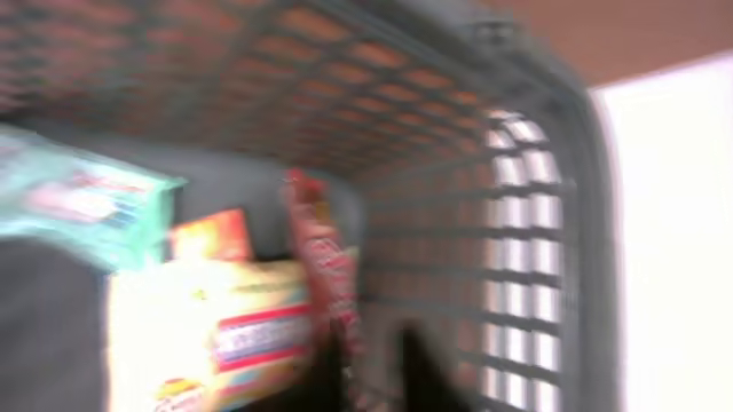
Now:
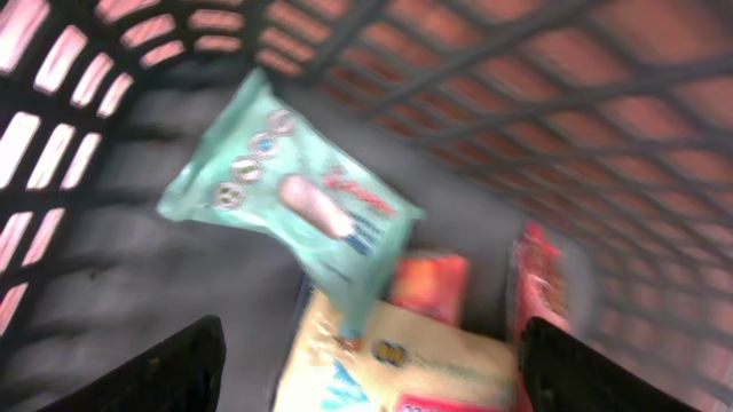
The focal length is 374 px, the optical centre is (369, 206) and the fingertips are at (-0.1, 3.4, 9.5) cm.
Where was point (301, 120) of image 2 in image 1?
[31, 143]
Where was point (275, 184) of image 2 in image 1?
[18, 200]
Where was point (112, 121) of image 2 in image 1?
out of view
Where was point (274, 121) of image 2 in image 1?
out of view
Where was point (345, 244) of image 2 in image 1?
[110, 220]
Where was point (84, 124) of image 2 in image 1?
out of view
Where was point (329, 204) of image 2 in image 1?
[79, 197]
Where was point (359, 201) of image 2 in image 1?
[110, 189]
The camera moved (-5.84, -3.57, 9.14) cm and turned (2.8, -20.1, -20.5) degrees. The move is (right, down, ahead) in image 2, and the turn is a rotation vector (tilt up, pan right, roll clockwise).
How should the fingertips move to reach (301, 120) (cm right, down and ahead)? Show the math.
In image 1: (31, 143)
Lens distortion: too large to triangulate
Estimated depth ≈ 19.8 cm
Right of the camera = (x − centre x) × depth / focal length = (301 − 369) × 19.8 / 374 = -3.6 cm
Down from the camera = (y − centre y) × depth / focal length = (120 − 206) × 19.8 / 374 = -4.6 cm
Offset = (right, down, depth) − fingertips = (-3.6, -4.6, 19.8) − (-0.1, 3.4, 9.5) = (-3.5, -8.0, 10.3) cm
Would the fingertips close on that exact spot? no
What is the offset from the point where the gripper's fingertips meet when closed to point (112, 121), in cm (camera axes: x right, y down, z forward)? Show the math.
In image 1: out of view, so can't triangulate
Estimated depth ≈ 16.6 cm
Right of the camera ≈ -11.6 cm
Down from the camera ≈ -3.8 cm
Offset = (right, down, depth) − fingertips = (-11.6, -3.8, 16.6) − (-0.1, 3.4, 9.5) = (-11.5, -7.2, 7.1) cm
Would the fingertips close on that exact spot? no
